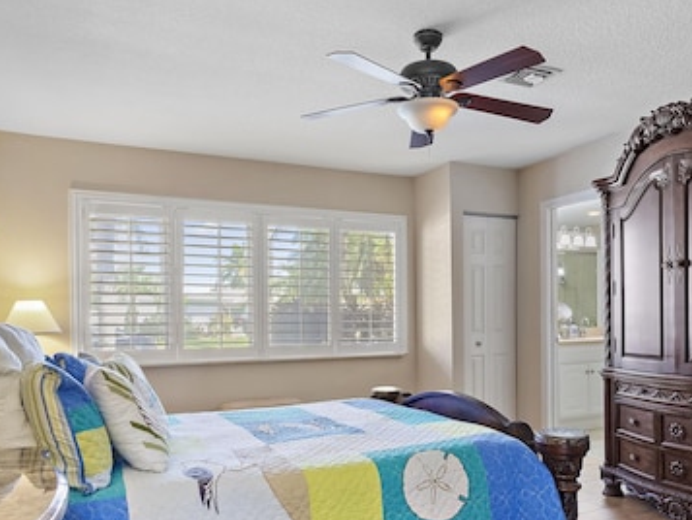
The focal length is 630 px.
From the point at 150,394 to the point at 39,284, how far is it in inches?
104

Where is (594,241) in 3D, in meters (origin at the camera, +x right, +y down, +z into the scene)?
(3.01, -0.22, 7.43)

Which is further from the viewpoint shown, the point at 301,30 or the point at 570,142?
the point at 570,142

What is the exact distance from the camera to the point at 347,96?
3.92m

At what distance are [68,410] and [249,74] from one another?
7.32 feet

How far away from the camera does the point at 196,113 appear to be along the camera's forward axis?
432cm

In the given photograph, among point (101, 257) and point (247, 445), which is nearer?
point (247, 445)

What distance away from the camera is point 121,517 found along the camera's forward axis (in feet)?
6.18

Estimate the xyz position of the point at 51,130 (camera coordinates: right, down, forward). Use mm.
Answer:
(-2093, -905, 4777)

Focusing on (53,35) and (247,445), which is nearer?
(247,445)

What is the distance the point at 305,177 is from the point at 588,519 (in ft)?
11.9

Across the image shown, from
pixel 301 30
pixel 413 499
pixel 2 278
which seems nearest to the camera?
pixel 413 499

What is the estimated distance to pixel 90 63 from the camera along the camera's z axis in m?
3.53

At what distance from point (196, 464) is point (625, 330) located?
2.90m

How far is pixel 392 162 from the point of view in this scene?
5.54 metres

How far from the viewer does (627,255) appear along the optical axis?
3947 mm

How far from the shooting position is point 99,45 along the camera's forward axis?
3313 mm

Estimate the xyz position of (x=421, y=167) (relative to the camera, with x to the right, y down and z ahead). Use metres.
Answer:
(0.70, -0.82, 5.76)

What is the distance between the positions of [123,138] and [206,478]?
138 inches

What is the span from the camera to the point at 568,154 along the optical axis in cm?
524

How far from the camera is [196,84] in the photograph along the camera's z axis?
3.80 meters

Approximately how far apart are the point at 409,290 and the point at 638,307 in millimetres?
2499

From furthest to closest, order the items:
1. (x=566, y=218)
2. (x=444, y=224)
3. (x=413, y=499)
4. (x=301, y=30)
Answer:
(x=566, y=218) > (x=444, y=224) > (x=301, y=30) > (x=413, y=499)
